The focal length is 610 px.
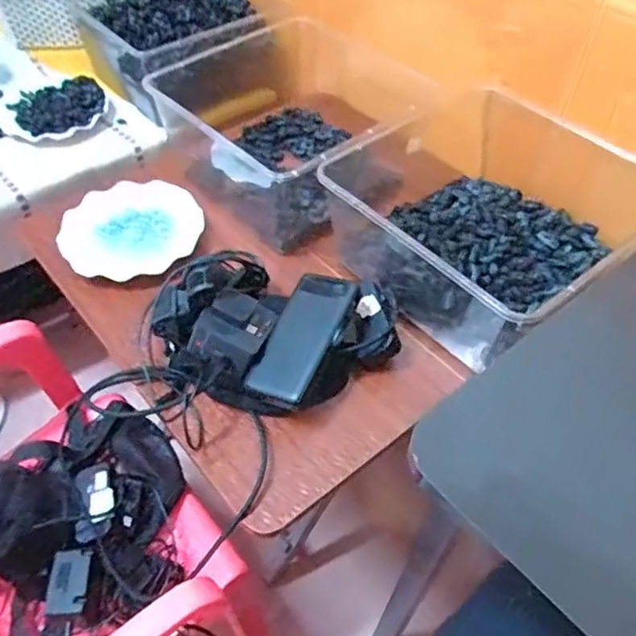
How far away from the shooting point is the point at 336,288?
0.673 m

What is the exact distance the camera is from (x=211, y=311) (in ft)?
2.104

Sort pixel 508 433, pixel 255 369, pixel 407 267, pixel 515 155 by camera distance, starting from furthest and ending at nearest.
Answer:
pixel 515 155
pixel 407 267
pixel 255 369
pixel 508 433

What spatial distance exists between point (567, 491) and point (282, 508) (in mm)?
277

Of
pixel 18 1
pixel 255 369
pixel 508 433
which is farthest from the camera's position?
pixel 18 1

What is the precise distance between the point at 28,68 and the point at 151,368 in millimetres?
899

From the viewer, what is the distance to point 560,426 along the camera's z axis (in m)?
0.433

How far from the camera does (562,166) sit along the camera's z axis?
799 mm

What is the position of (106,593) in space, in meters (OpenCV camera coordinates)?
(-0.255, 0.333, 0.712)

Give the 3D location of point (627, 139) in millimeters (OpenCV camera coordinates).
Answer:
(336, -193, 677)

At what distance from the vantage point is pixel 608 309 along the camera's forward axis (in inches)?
19.05

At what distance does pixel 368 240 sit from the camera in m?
0.773

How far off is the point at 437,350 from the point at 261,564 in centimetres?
50.4

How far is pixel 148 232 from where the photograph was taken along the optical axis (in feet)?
2.749

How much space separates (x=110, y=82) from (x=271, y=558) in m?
0.929

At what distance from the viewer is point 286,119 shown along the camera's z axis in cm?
100.7

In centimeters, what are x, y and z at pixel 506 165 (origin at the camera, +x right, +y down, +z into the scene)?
(25.9, -20.9, 85.0)

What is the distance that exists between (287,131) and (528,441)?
70.9cm

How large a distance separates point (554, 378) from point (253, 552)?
0.681m

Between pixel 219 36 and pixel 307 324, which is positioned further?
pixel 219 36

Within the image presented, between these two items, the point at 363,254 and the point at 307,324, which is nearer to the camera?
the point at 307,324

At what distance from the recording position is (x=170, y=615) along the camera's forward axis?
0.562 metres

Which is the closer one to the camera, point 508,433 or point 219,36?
point 508,433
